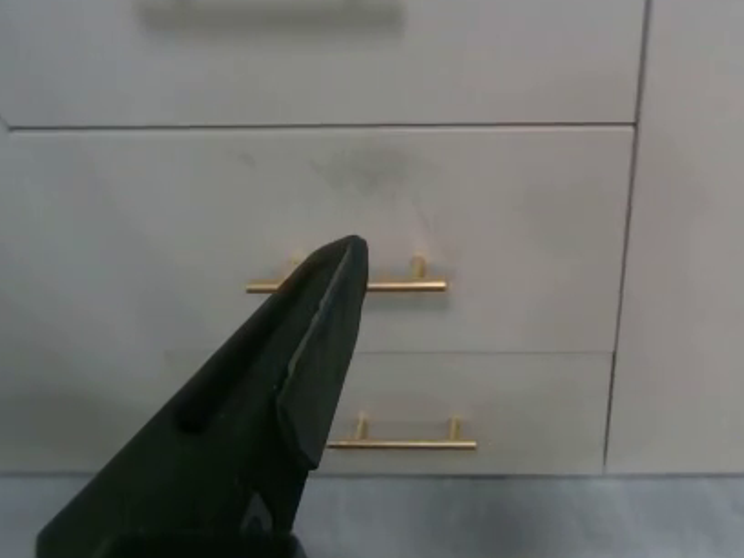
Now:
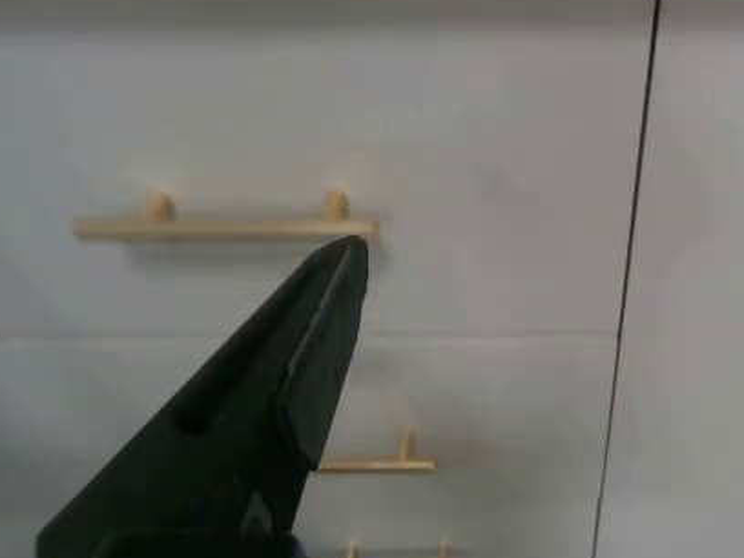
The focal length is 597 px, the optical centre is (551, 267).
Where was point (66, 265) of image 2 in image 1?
[64, 28]
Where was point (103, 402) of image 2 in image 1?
[101, 225]
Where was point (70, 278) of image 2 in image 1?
[68, 46]
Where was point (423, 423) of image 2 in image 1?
[428, 260]
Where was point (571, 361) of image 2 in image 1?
[581, 171]
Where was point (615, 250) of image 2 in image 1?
[628, 12]
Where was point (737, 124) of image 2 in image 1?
out of view
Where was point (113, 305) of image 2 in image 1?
[113, 86]
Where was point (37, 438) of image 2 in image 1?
[34, 279]
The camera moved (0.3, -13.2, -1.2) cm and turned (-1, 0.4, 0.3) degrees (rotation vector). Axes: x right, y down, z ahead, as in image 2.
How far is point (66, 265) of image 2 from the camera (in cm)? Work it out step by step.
Match in image 1: (64, 28)
Lens distortion: small
Without the rotation = (64, 28) rotated by (1, -0.4, -0.3) degrees = (52, 17)
Shift in y = 17 - 265 = -248 px
Pixels from centre = 17 - 267 = -250 px
Depth = (focal length * move down - pixels from centre * move ahead) / shift = (597 * (-13.2) - (-250) * (-1.2)) / (-248) = (-7880.4 - 300) / (-248) = -8180.4 / (-248) = 33.0 cm
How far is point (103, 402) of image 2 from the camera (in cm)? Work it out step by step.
Match in image 1: (101, 225)
Lens distortion: small
Without the rotation = (101, 225) rotated by (1, -0.4, -0.3) degrees = (94, 217)
Shift in y = 217 - 402 = -185 px
Pixels from centre = 217 - 267 = -50 px
Depth = (focal length * move down - pixels from centre * move ahead) / shift = (597 * (-13.2) - (-50) * (-1.2)) / (-185) = (-7880.4 - 60) / (-185) = -7940.4 / (-185) = 42.9 cm
